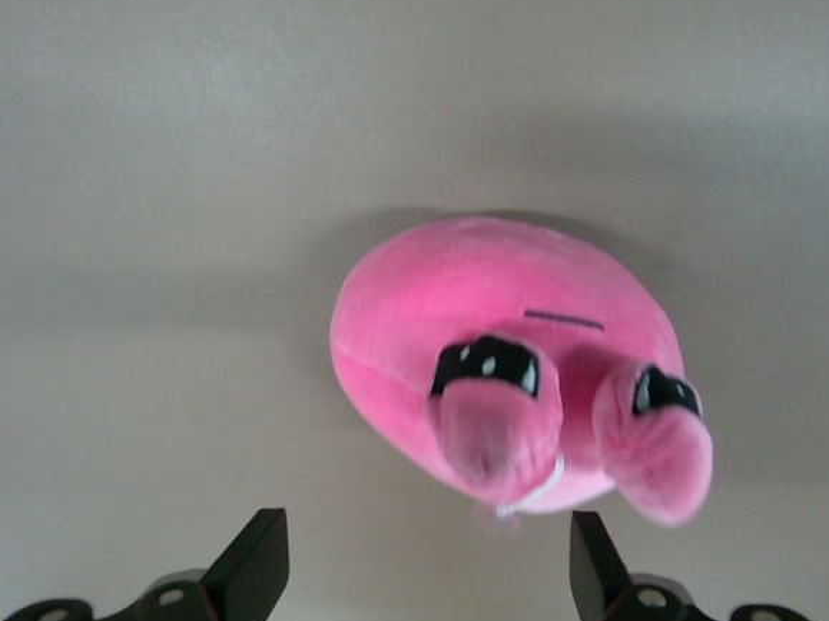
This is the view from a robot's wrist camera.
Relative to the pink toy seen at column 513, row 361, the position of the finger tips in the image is lower.
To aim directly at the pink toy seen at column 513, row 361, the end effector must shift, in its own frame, up.
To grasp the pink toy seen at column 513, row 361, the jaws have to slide right.
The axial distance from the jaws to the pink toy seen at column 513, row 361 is 0.031 meters.
